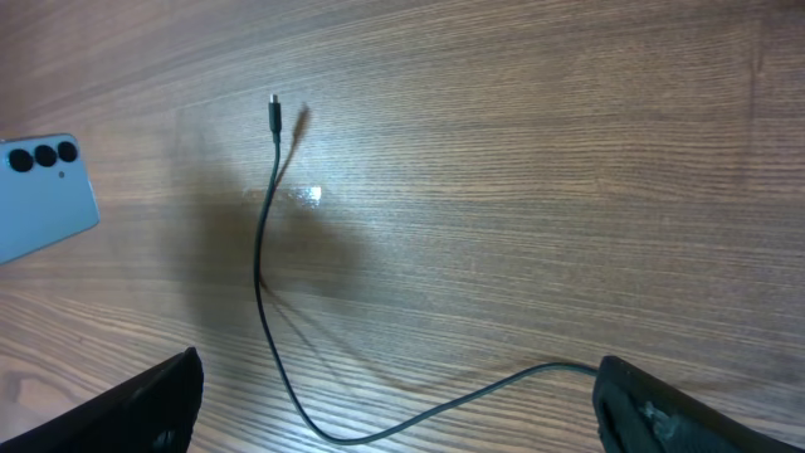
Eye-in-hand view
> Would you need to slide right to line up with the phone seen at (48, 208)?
no
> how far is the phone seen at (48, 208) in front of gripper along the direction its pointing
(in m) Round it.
To be level with the phone seen at (48, 208), the gripper must still advance 0.18 m.
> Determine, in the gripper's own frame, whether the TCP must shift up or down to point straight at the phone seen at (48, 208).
In the gripper's frame, the vertical direction toward the phone seen at (48, 208) is down.
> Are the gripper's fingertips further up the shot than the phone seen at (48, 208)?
No.
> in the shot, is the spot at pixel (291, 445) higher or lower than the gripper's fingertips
The spot at pixel (291, 445) is lower in the shot.
